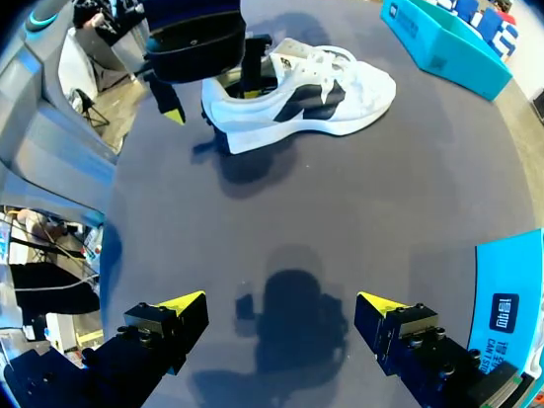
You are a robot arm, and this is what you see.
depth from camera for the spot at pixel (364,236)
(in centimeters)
23.8 centimeters
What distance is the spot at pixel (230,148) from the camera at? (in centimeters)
27.8 centimeters
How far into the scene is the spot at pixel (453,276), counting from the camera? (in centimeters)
20.1 centimeters
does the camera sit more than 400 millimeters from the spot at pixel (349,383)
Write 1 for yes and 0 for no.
0
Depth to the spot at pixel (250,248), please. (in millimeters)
250 millimeters
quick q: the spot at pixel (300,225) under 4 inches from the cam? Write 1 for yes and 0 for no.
0
